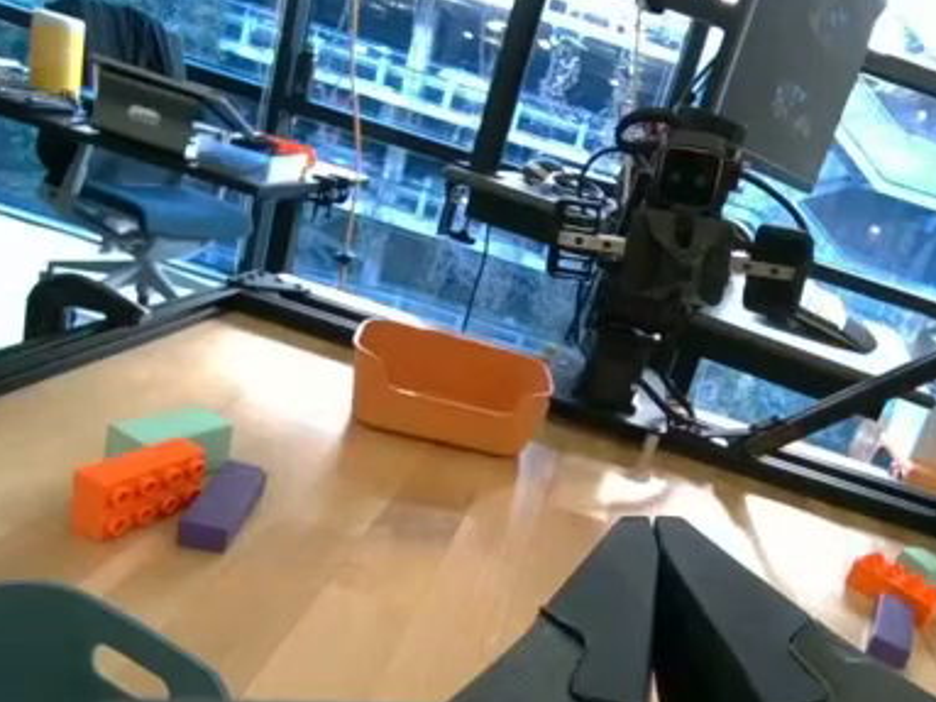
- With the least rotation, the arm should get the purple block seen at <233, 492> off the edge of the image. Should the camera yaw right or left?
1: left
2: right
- 2
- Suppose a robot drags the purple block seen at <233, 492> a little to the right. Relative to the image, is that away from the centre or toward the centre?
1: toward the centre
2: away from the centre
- 1
